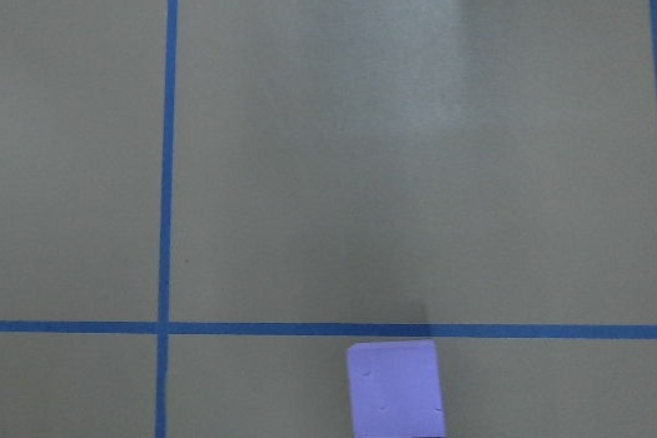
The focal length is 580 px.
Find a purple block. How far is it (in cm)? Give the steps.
Pixel: (394, 388)
Endpoints: (394, 341), (398, 436)
Span in the image = sqrt((398 - 394)**2 + (436 - 341)**2) = 95 px
Real span ~ 6.3 cm
Distance from the camera = focal length * real span / span in the image = 580 * 6.3 / 95 = 38.5 cm
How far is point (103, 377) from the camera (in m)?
0.502
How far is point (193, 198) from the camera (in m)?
0.505
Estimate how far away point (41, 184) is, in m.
0.536
